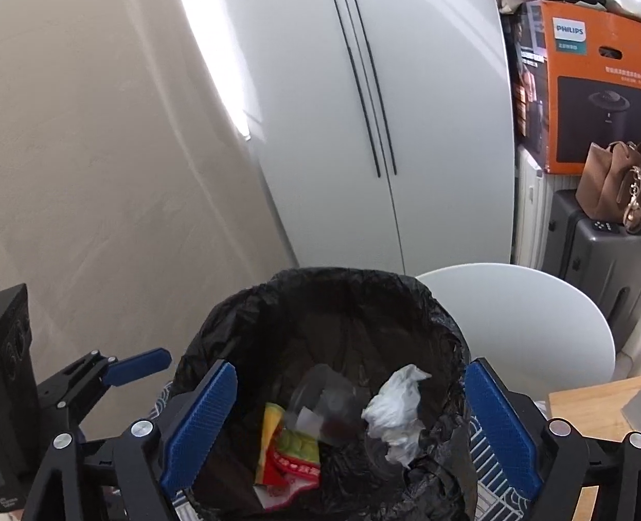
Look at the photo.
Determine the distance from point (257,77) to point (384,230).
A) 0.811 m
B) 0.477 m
A) 0.811 m
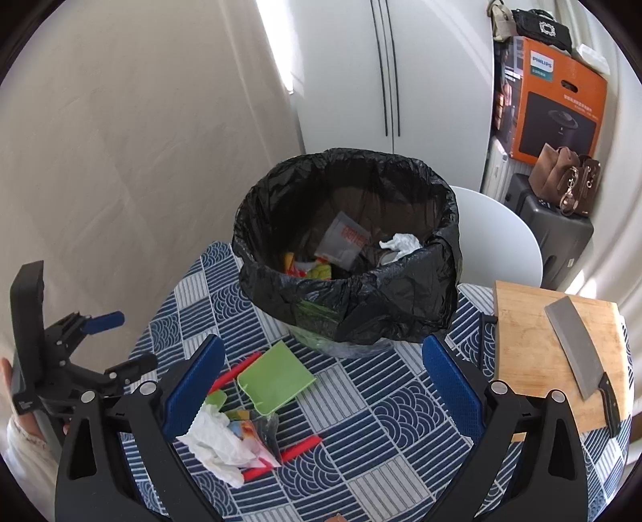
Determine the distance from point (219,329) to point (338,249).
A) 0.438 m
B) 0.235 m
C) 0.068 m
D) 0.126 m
B) 0.235 m
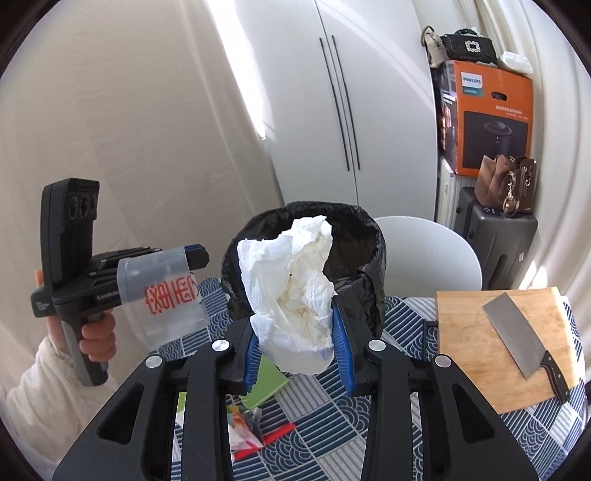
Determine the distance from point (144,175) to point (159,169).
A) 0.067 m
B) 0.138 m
A) 0.067 m
